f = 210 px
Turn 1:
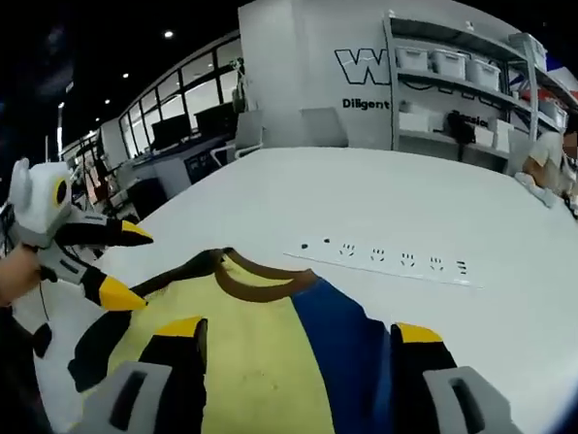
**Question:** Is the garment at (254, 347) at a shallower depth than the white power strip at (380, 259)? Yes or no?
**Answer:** Yes

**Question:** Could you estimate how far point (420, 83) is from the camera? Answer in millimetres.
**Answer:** 1518 millimetres, roughly.

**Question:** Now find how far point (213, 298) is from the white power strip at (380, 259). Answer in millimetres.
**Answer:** About 214 millimetres apart.

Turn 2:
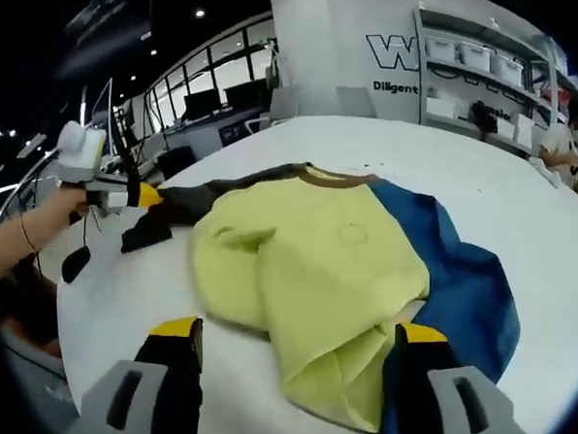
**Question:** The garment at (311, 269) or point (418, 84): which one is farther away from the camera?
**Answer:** Point (418, 84) is further away.

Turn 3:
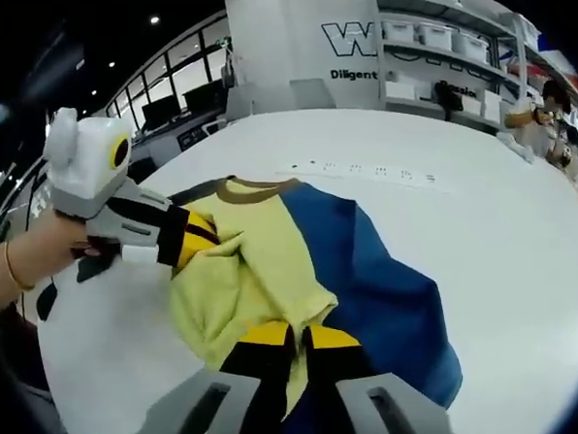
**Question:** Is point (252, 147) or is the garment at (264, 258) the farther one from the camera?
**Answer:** Point (252, 147) is further.

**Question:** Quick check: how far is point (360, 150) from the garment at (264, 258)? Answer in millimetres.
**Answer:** About 305 millimetres, straight-line.

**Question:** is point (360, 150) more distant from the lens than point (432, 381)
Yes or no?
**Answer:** Yes

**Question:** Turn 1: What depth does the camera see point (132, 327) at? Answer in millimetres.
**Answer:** 180 millimetres.

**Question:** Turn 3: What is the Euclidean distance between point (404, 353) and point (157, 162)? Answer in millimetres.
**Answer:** Just about 2468 millimetres.

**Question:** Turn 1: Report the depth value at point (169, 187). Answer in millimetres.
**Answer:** Close to 1940 millimetres.

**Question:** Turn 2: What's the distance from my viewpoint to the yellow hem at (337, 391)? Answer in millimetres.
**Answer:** Estimated at 91 millimetres.

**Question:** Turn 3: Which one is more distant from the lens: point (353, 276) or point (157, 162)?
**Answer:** Point (157, 162) is farther.

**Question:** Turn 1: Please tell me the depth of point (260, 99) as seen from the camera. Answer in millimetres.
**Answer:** It's roughly 2070 millimetres from the lens.

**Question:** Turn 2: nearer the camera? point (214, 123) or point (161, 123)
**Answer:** It's point (214, 123).

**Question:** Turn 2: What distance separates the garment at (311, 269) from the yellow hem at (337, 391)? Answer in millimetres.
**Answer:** Around 87 millimetres.

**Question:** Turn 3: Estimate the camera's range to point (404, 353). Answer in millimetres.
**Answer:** I'd estimate 95 millimetres.

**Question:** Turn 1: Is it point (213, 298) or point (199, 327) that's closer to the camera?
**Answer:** It looks like point (199, 327) is nearer.

